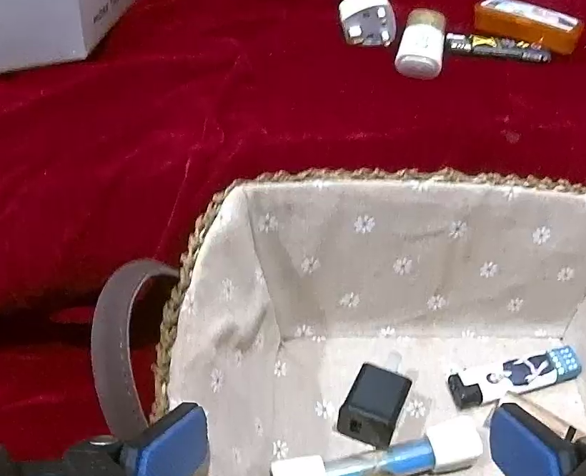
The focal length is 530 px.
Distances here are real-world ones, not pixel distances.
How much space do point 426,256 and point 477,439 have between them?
0.300 feet

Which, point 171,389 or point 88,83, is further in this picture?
point 88,83

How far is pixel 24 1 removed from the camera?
1.013 feet

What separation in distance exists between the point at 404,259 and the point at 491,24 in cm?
23.8

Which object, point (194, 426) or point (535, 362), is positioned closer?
point (194, 426)

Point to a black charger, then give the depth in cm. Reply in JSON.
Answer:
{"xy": [374, 404], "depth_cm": 22.6}

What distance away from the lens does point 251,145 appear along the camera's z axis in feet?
0.912

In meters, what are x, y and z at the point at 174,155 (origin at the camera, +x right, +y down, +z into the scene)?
(-0.064, -0.045, 0.281)

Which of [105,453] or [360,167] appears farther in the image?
[360,167]

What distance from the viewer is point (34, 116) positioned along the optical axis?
31.6cm

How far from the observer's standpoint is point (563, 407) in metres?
0.250

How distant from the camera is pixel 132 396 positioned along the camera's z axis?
0.148 m

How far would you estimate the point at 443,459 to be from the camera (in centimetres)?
21.6

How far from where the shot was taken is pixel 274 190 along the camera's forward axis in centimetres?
23.7

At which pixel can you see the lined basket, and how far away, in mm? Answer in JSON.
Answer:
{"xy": [442, 222], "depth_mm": 247}

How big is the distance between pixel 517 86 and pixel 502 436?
28.5 centimetres

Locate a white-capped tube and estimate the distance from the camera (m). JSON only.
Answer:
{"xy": [378, 462], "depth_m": 0.221}

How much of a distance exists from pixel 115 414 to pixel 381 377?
0.130m

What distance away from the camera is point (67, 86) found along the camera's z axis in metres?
0.328

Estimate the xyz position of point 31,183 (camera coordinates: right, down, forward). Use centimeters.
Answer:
(-15.1, -3.4, 28.3)

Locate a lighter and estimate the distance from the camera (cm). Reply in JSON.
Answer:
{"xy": [514, 376], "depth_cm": 25.3}
